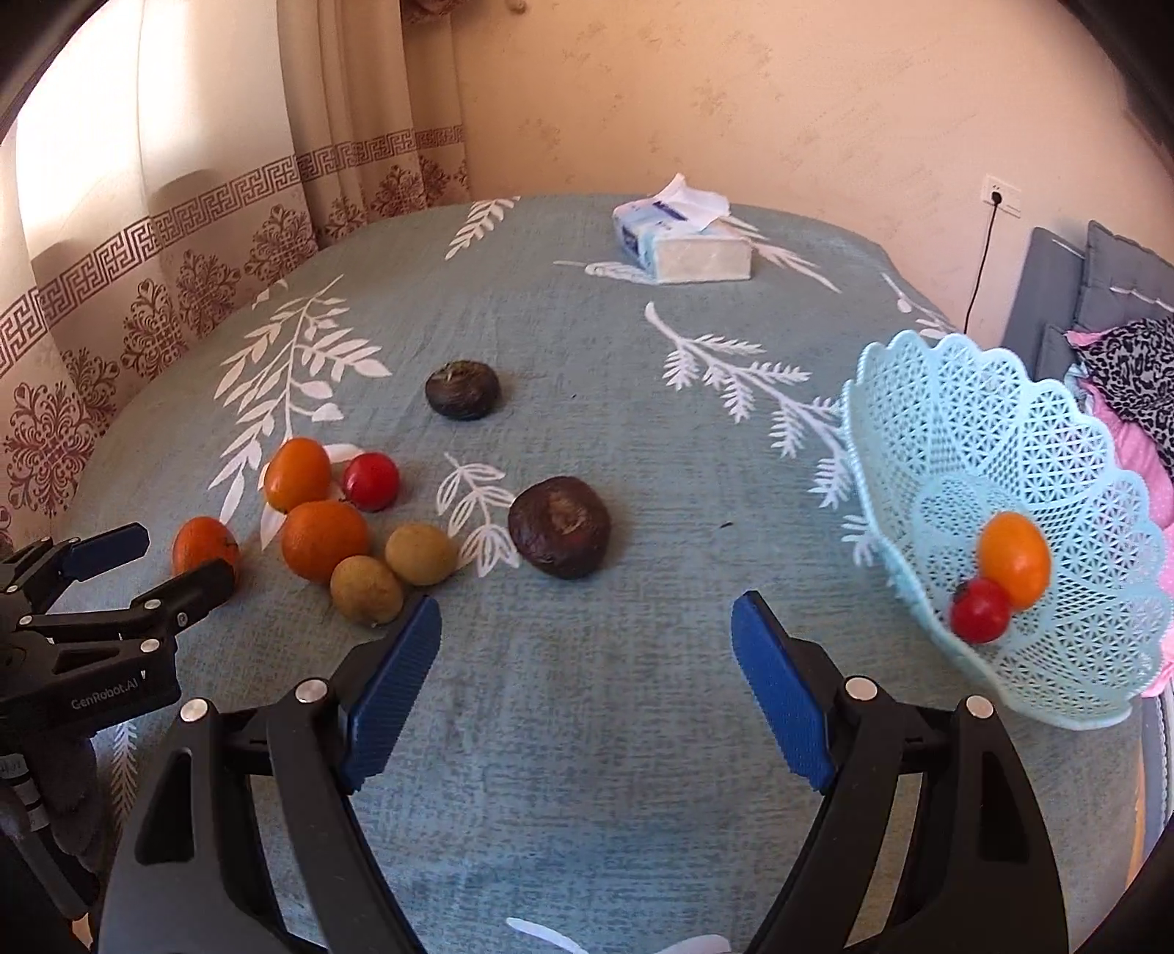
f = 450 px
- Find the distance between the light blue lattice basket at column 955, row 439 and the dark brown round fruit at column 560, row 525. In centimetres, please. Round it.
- The distance is about 22 cm.
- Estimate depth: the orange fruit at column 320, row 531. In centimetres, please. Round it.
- Approximately 15 cm.
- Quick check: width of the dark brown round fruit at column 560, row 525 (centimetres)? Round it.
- The dark brown round fruit at column 560, row 525: about 4 cm.
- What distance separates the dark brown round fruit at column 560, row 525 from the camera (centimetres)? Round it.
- It's about 17 cm away.
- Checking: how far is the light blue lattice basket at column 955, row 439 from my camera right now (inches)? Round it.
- Close to 7 in.
